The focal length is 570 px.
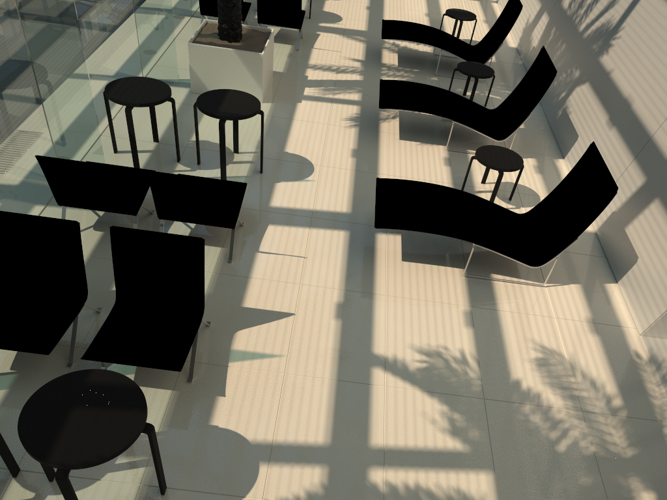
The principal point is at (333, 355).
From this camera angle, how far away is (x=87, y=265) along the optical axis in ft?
17.1

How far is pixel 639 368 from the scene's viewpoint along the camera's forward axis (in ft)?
16.7

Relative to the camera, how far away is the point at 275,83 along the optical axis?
27.7ft

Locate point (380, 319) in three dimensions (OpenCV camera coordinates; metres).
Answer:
(0.42, -0.32, 5.16)

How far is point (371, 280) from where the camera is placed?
18.1 feet

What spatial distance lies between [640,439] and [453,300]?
200 centimetres

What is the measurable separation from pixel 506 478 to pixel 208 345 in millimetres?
2562

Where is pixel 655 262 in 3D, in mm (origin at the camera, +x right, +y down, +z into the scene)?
(3104, -896, 5473)

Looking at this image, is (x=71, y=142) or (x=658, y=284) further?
(x=71, y=142)

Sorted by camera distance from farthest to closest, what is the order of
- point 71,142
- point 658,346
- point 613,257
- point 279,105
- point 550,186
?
point 279,105, point 550,186, point 613,257, point 71,142, point 658,346

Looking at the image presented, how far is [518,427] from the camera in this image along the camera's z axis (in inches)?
176

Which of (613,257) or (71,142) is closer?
(71,142)

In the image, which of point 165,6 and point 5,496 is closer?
point 5,496

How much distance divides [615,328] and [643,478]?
1697 millimetres

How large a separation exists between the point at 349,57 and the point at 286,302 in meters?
6.24

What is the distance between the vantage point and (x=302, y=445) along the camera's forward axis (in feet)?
13.6

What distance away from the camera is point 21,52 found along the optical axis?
197 inches

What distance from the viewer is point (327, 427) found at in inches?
168

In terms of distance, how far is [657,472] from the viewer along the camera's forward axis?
171 inches

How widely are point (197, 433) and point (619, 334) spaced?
13.1ft

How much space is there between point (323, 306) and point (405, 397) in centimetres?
121

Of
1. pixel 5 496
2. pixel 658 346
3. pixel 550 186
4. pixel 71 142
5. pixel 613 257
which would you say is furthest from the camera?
pixel 550 186

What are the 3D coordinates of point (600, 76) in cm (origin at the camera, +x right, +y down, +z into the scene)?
(350, -367, 746)
